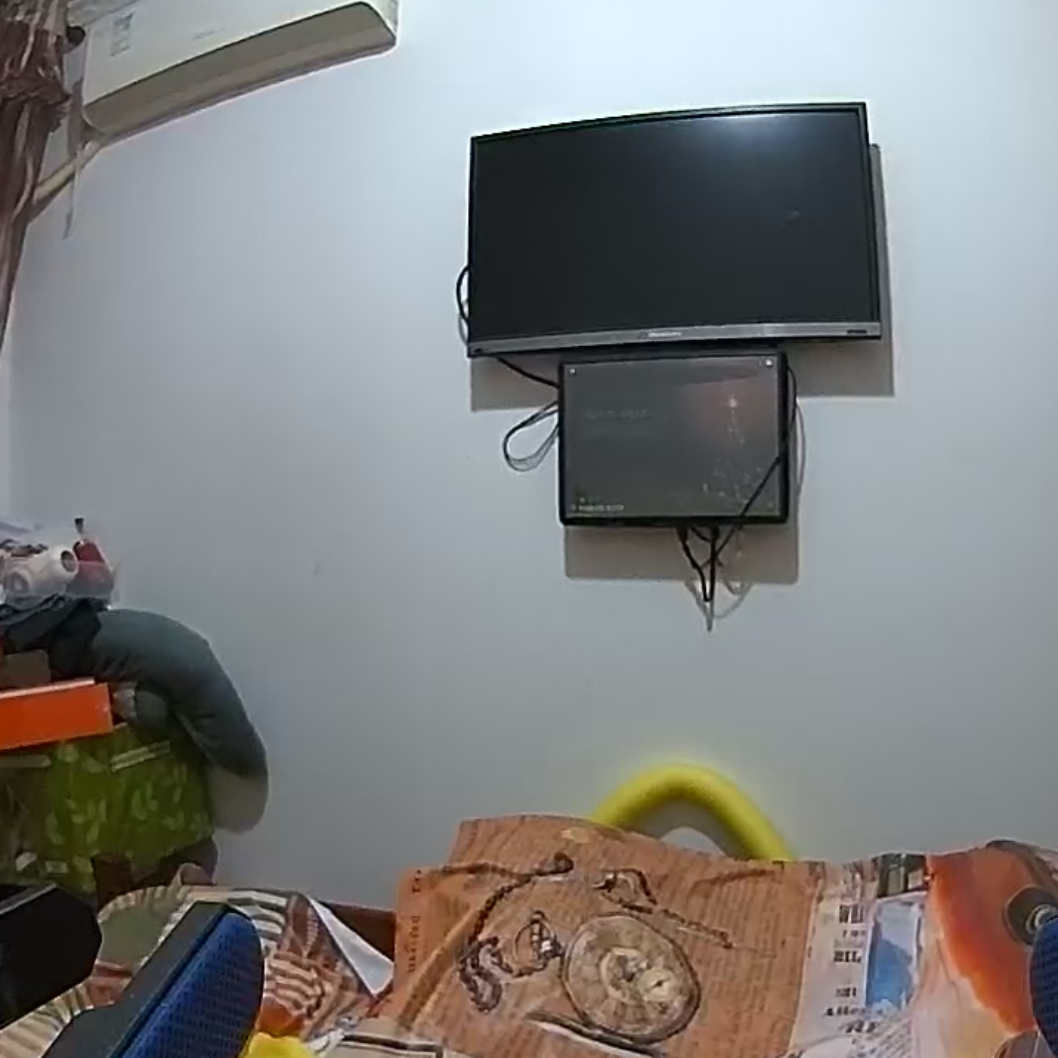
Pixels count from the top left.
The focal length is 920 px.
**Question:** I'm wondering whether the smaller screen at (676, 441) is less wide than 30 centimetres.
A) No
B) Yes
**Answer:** A)

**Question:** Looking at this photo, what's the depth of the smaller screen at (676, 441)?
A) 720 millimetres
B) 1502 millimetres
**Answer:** B)

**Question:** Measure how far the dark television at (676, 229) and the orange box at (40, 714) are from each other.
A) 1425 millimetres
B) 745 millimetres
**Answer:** A)

